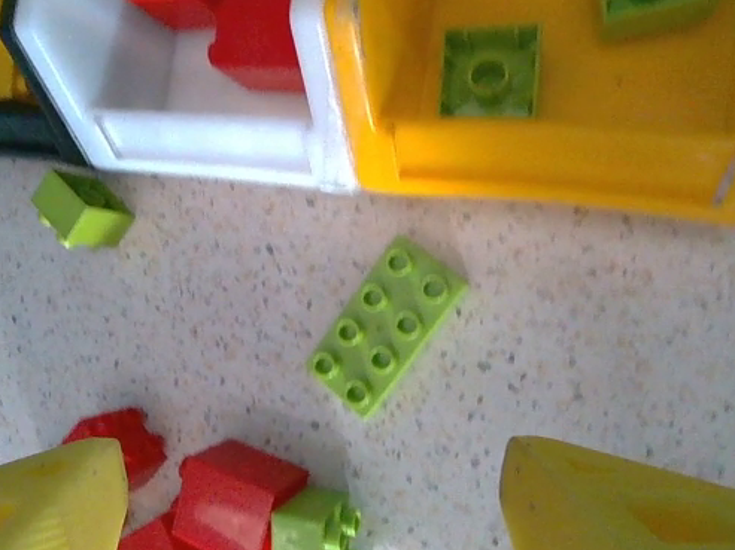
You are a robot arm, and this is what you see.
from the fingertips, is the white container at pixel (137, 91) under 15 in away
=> Yes
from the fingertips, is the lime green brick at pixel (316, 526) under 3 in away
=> No
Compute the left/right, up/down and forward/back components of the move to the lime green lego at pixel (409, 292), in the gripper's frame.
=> Right by 1.4 in, then down by 1.4 in, then forward by 4.5 in
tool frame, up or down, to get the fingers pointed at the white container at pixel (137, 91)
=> Up
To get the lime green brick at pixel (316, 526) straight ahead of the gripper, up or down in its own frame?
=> Down
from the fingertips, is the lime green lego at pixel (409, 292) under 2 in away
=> No
